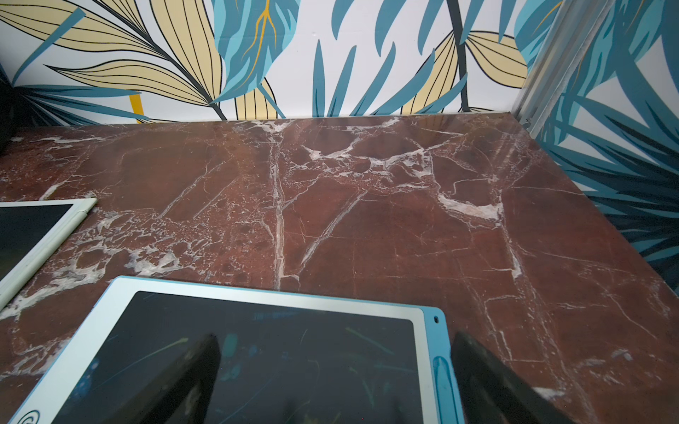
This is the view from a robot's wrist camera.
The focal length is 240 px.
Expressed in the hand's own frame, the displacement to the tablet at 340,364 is 0.00 m right, 0.08 m down and 0.04 m forward.
